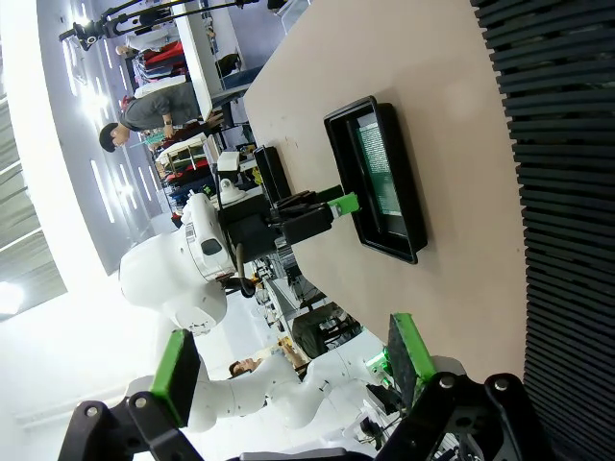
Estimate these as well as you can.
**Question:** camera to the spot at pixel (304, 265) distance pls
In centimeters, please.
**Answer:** Depth: 103.8 cm.

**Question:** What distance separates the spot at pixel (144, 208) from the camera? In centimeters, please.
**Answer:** About 650.4 cm.

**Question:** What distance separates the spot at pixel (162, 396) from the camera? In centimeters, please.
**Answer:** 9.3 cm.

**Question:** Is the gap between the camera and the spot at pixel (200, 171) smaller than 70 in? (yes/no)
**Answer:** no

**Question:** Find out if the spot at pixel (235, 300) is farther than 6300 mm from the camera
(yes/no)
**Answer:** no

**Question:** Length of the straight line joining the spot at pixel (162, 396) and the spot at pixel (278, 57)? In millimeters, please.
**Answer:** 639 mm

